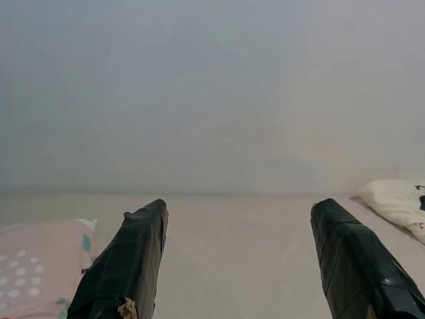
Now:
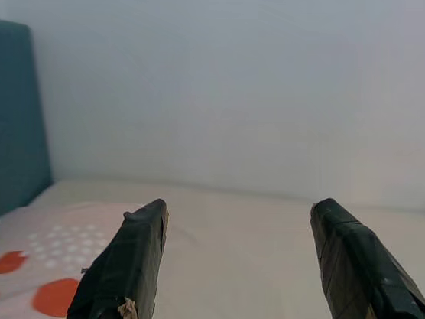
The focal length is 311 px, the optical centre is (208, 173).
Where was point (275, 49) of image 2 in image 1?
[204, 48]
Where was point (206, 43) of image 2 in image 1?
[133, 42]
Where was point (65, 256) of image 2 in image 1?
out of view
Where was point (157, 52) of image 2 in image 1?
[80, 52]
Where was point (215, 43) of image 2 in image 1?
[143, 43]
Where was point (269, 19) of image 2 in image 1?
[196, 18]
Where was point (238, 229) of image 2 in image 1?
[183, 231]
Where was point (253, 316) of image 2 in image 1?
[210, 318]
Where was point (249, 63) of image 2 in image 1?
[179, 62]
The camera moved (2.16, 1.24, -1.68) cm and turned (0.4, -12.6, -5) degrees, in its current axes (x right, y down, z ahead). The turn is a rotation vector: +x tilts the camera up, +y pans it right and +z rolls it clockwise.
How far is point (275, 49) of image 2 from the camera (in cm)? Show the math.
Same point in image 1: (204, 48)
Lens distortion: small
Without the rotation = (204, 48) rotated by (-0.4, 12.6, 5) degrees = (284, 51)
Parallax in x = 284 - 275 = 9 px, too small to triangulate
Depth by eye ~ 84.6 cm
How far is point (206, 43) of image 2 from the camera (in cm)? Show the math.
Same point in image 1: (133, 42)
Lens distortion: small
Without the rotation = (133, 42) rotated by (-0.4, 12.6, 5) degrees = (214, 45)
Parallax in x = 214 - 206 = 8 px, too small to triangulate
Depth by eye ~ 84.7 cm
